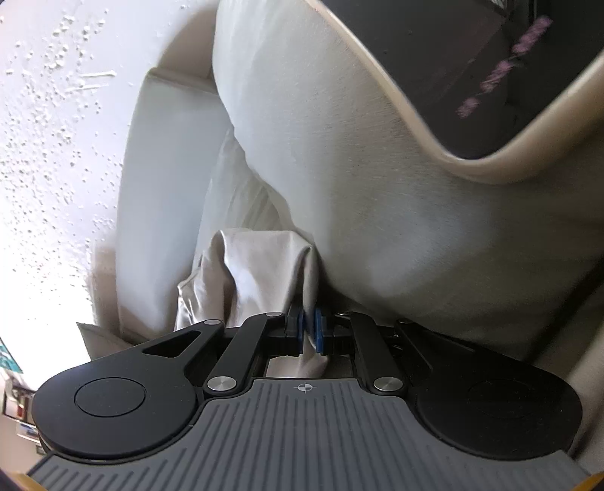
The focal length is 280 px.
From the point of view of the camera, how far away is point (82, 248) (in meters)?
0.738

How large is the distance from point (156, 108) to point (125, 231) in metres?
0.356

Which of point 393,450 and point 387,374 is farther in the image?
point 387,374

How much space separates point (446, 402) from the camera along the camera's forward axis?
48mm

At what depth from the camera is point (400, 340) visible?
3.23 inches

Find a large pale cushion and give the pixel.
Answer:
[377,170]

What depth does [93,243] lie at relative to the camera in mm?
746

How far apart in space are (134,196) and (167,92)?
277 millimetres

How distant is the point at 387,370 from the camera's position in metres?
0.062

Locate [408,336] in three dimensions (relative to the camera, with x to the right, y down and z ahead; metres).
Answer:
(0.031, 0.030, 0.079)

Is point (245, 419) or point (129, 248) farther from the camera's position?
point (129, 248)

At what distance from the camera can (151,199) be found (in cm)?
60.4

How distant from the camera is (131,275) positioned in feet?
2.397

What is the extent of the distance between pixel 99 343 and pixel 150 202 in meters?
0.674

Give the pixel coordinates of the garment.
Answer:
(256,264)

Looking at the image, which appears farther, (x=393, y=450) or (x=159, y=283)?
(x=159, y=283)

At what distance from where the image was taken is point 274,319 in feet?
0.314

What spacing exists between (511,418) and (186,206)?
66.5 centimetres

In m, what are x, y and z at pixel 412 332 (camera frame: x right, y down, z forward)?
(0.033, 0.030, 0.082)
